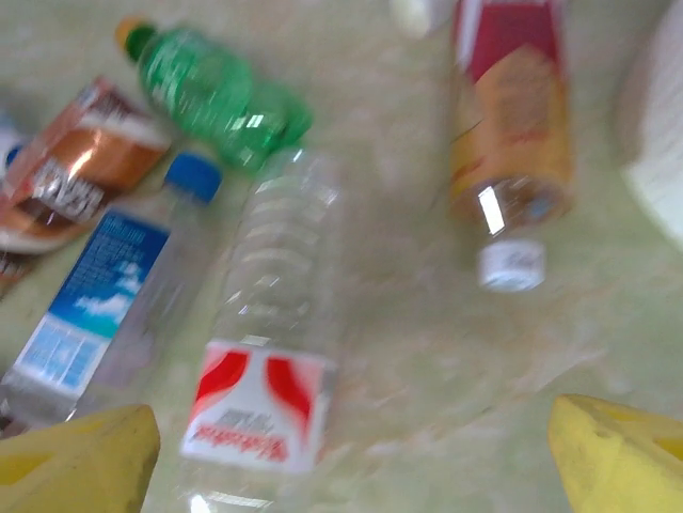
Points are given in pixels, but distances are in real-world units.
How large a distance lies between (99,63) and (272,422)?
0.328m

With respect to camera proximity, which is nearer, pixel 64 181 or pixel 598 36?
pixel 64 181

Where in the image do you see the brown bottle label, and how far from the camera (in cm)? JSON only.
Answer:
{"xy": [69, 176], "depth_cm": 23.8}

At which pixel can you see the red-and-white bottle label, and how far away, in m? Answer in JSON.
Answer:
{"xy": [257, 410], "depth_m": 0.176}

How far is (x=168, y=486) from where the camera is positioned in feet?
0.737

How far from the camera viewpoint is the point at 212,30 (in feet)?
1.116

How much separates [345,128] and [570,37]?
18.6 centimetres

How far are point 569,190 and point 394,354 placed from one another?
0.128 meters

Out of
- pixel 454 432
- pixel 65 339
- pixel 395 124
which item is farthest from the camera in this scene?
pixel 395 124

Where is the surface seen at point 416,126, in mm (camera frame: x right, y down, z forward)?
(51, -92, 293)

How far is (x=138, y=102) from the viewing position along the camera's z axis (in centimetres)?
32.0

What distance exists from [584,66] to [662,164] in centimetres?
10.6

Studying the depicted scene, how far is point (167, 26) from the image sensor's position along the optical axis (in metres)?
0.346

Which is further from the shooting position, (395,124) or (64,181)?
(395,124)

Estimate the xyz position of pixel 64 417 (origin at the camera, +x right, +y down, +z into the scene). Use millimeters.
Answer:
(-132, 75, 194)

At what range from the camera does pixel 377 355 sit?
0.790 ft

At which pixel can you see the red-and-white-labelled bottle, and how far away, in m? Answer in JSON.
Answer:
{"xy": [268, 374], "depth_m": 0.182}

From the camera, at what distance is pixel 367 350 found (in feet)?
0.794

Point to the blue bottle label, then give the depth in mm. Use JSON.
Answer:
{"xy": [91, 290], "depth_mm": 207}

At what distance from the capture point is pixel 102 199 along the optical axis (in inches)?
10.10

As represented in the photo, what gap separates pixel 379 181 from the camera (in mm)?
280
